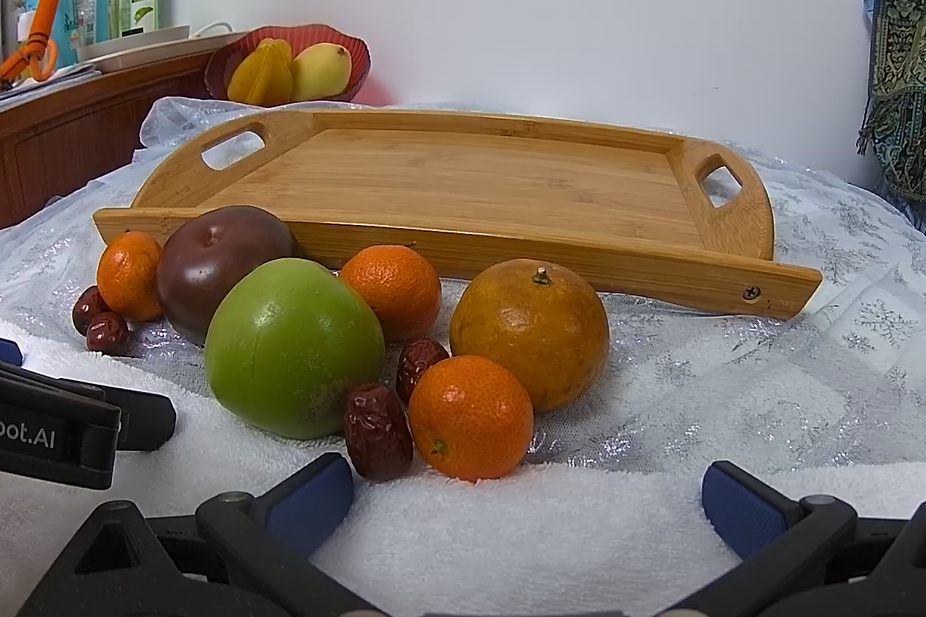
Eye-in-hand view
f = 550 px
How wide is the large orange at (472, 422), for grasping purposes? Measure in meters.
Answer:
It's about 0.035 m across.
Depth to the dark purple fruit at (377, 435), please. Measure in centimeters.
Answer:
It's roughly 14.5 cm from the lens.
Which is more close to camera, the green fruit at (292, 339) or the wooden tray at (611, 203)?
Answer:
The green fruit is the nearer one.
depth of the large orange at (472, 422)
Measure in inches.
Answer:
About 5.6 in from the camera.
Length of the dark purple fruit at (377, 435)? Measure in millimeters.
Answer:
About 27 mm.
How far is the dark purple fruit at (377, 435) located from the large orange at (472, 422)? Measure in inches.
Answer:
About 1.1 in apart.
